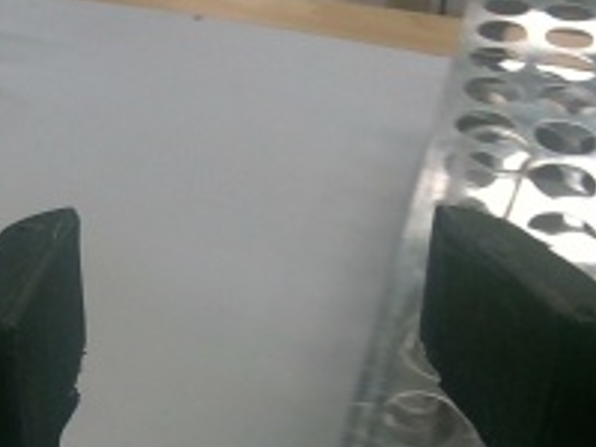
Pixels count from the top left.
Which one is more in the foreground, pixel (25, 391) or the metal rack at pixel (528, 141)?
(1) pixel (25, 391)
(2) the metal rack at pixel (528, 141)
1
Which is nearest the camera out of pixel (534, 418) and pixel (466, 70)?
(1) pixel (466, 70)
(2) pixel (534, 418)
2
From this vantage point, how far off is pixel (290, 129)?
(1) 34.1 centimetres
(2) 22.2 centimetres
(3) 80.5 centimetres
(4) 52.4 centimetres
1
